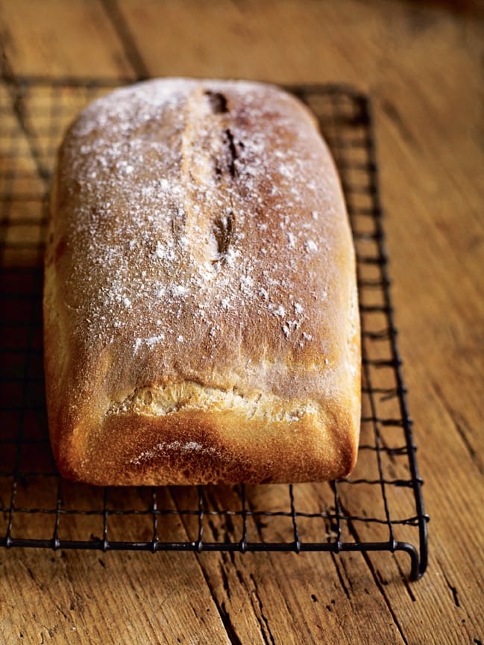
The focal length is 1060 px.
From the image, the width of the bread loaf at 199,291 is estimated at 0.132 metres.
